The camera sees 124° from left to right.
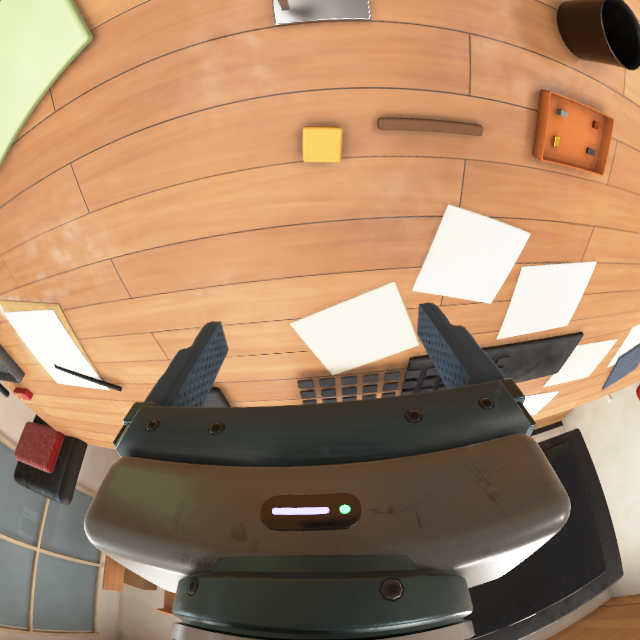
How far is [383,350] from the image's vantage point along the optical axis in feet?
2.13

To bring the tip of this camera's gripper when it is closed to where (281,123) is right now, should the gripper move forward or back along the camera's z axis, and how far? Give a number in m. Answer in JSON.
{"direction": "forward", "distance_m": 0.169}

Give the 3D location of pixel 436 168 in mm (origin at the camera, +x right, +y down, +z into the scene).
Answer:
(174, -227, 378)

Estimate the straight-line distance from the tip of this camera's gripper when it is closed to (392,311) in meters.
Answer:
0.43

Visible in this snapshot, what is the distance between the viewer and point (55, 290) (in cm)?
48.9

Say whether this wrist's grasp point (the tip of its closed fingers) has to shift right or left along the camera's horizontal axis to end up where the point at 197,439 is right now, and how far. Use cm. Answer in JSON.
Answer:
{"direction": "left", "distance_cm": 3.1}

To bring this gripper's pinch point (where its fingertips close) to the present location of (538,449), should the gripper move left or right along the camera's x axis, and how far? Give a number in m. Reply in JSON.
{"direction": "right", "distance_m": 0.050}

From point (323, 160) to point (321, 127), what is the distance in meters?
0.05

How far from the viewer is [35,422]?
1.17 metres

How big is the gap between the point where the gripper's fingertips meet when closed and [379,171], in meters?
0.32

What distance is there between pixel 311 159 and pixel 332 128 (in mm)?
51

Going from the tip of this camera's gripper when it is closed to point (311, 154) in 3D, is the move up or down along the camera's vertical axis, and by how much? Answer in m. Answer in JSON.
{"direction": "up", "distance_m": 0.223}

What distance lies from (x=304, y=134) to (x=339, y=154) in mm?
54

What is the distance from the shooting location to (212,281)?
1.668 ft

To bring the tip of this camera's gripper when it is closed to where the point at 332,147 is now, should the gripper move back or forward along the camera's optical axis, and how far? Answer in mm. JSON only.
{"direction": "forward", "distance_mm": 179}

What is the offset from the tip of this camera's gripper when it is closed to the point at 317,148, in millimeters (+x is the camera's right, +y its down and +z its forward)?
(-3, -230, 179)

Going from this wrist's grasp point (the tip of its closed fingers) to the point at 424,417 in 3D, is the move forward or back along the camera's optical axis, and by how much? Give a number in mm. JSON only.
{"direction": "back", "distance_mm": 97}

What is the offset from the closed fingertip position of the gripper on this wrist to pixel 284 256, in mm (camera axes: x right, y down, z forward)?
(-59, -110, 317)

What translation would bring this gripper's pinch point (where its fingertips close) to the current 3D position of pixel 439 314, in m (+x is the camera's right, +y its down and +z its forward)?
(0.061, -0.007, -0.022)

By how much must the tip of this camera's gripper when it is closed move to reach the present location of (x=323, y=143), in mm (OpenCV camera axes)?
(4, -235, 175)
